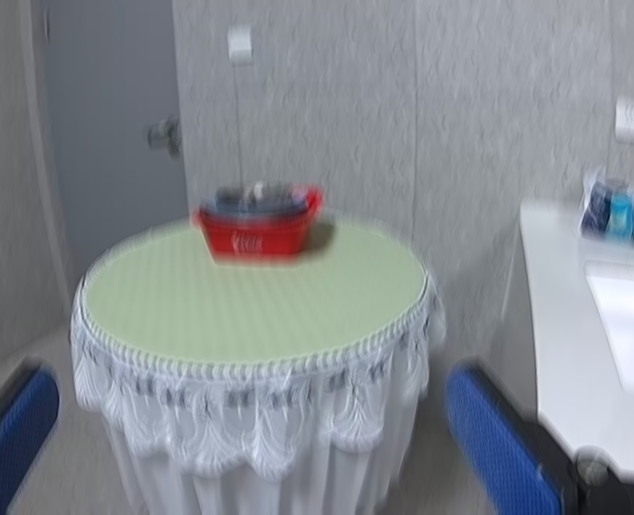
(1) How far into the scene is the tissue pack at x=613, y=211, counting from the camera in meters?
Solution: 1.07
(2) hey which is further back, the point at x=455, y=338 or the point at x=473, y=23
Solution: point at x=455, y=338
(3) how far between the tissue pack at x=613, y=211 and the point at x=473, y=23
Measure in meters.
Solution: 0.66
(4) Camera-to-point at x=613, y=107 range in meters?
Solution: 1.10
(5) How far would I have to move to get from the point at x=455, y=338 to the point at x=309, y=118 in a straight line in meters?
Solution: 0.88
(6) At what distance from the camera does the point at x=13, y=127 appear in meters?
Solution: 1.77
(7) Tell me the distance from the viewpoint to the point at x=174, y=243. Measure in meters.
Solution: 0.90
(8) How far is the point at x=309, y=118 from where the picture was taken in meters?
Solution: 1.44
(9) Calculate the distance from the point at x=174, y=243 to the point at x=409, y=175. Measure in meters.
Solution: 0.79
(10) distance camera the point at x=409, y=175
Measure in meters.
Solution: 1.39
